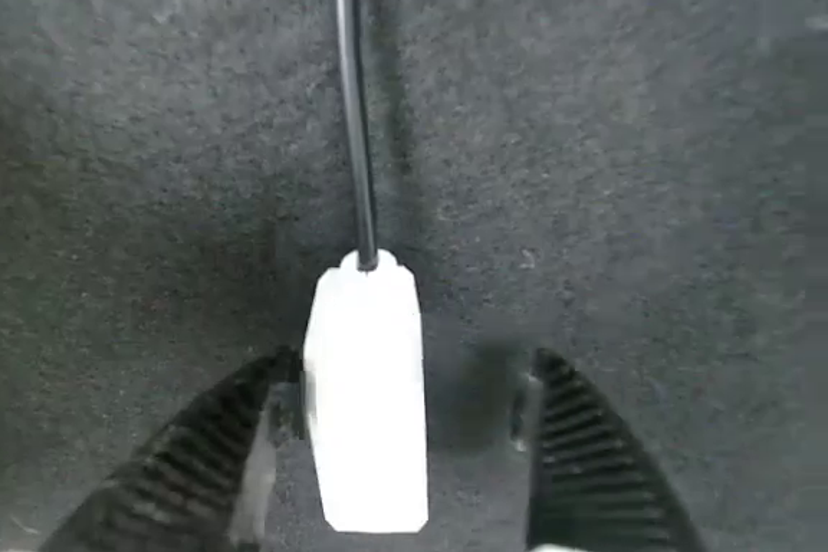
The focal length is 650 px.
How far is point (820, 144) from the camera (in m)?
0.11
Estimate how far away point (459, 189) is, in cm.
12.2
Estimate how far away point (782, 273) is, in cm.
12.7
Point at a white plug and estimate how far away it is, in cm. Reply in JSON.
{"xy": [365, 390], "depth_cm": 12.1}
